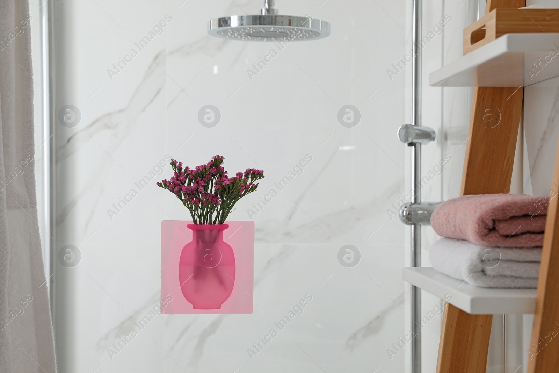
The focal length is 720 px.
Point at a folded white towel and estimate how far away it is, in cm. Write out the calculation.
Position in the image: (487, 264)
Endpoints: (429, 255), (538, 272)
Apparent size = sqrt((538 - 429)^2 + (272 - 255)^2) = 110 px
Actual size: about 21.7 cm
Depth = focal length * actual size / apparent size = 720 * 21.7 / 110 = 142.0 cm
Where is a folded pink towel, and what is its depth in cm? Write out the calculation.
Position in the image: (493, 220)
Endpoints: (431, 219), (545, 221)
Apparent size = sqrt((545 - 431)^2 + (221 - 219)^2) = 114 px
Actual size: about 22.2 cm
Depth = focal length * actual size / apparent size = 720 * 22.2 / 114 = 140.2 cm
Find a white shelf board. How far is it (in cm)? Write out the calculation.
Position in the image: (471, 293)
Endpoints: (402, 275), (535, 309)
Apparent size = sqrt((535 - 402)^2 + (309 - 275)^2) = 137 px
Actual size: about 26.1 cm
Depth = focal length * actual size / apparent size = 720 * 26.1 / 137 = 137.2 cm
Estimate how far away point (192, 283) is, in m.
2.007
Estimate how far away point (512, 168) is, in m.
1.723
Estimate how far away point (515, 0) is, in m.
1.665
